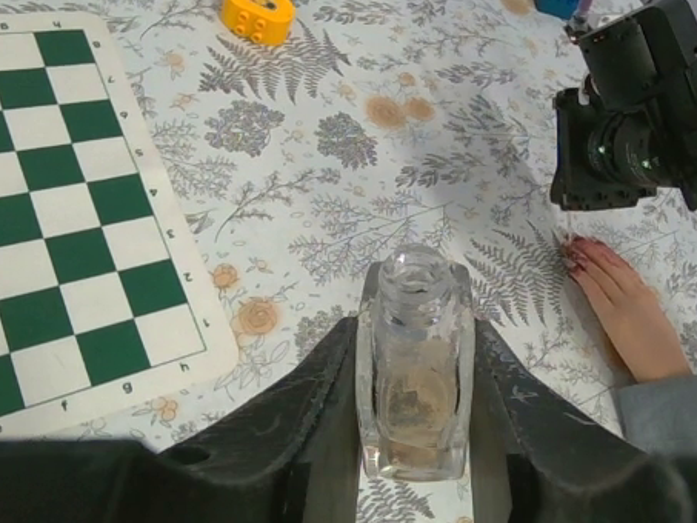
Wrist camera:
The depth at the point at <525, 96> is 0.715 m.
Of the pair the point at <213, 297> and the point at <325, 108>, the one farther out is the point at <325, 108>.
The vector from the point at <126, 85> to the point at <117, 219> has a length of 0.127 m.
Of the point at <126, 85> and the point at <134, 316>, the more distant from the viewpoint is the point at <126, 85>.
The camera sees the point at <117, 219> at a depth of 0.495 m.
